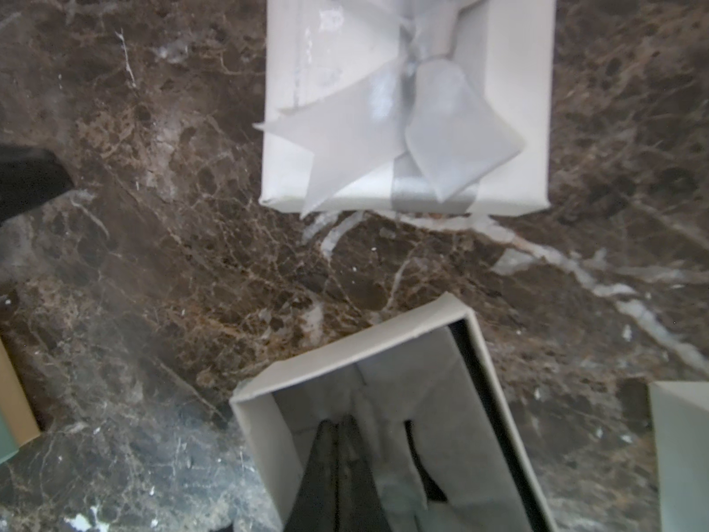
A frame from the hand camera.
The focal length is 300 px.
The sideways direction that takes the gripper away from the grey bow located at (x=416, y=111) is left.
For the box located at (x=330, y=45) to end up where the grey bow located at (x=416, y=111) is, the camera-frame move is 0.020 meters right, 0.019 meters down and 0.007 meters back.
